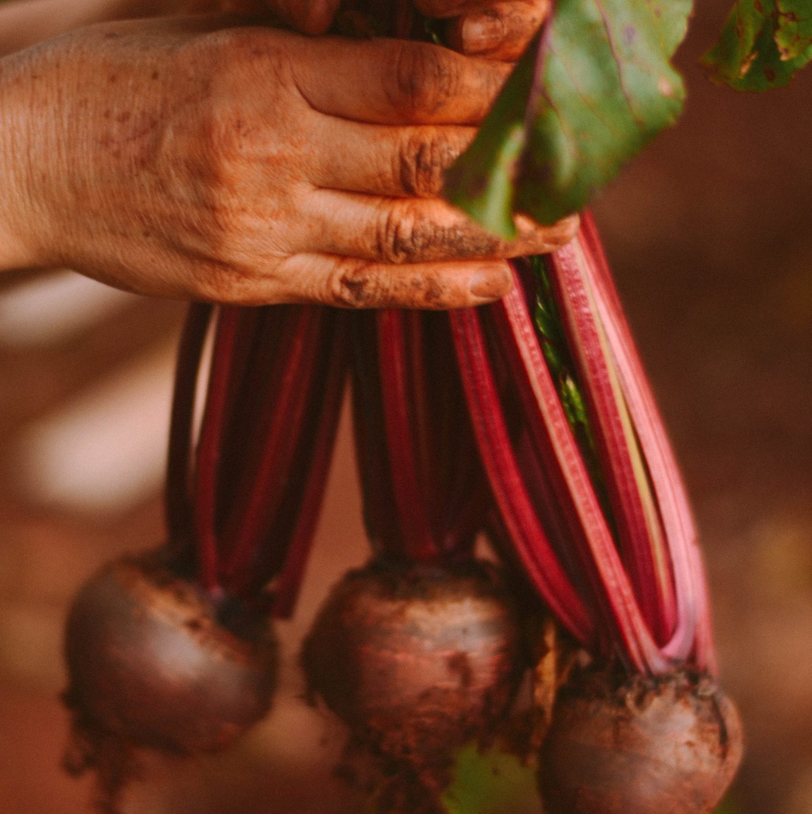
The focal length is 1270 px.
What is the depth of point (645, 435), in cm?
35.8
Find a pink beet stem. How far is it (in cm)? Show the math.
Position in the image: (654, 460)
Opposite edges: (586, 212), (709, 661)
Span in pixels = √((709 − 586)² + (661 − 212)²) = 466 px
True span ≈ 13.4 cm
Depth = focal length × true span / span in pixels = 1270 × 13.4 / 466 = 36.5 cm
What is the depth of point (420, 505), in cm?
38.2
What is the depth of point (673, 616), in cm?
36.9
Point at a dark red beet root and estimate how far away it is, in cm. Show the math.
Position in the image: (416, 659)
Opposite edges: (304, 668), (519, 651)
Span in pixels = √((519 − 304)² + (668 − 651)²) = 216 px
True span ≈ 6.4 cm
Depth = focal length × true span / span in pixels = 1270 × 6.4 / 216 = 37.6 cm
